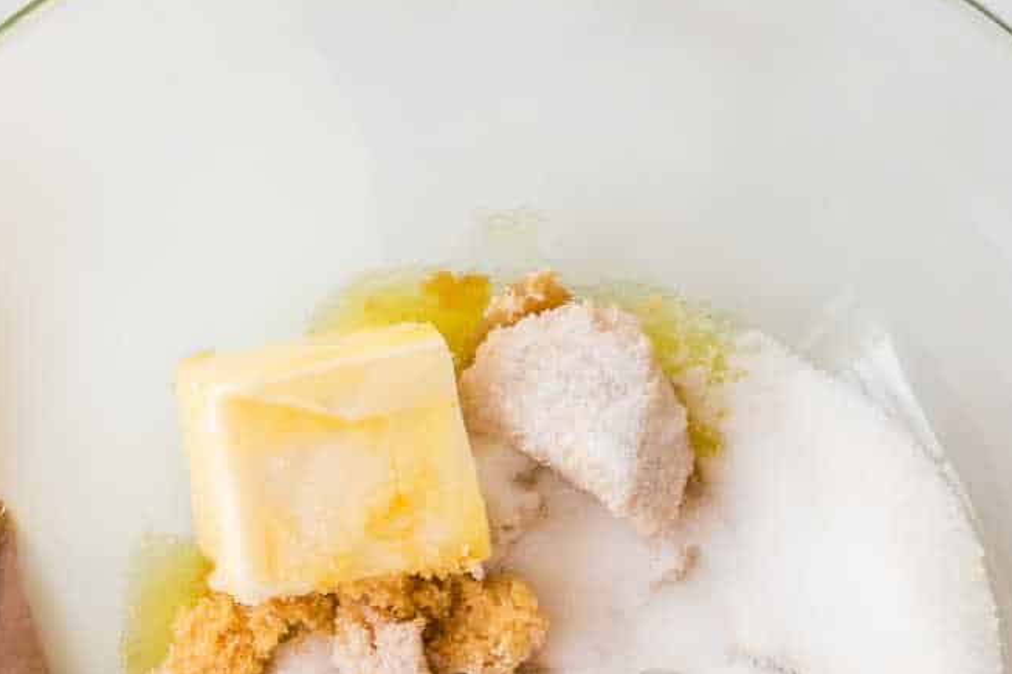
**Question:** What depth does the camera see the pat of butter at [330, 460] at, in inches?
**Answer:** 21.5

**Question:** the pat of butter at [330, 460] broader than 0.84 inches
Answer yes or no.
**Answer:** Yes.

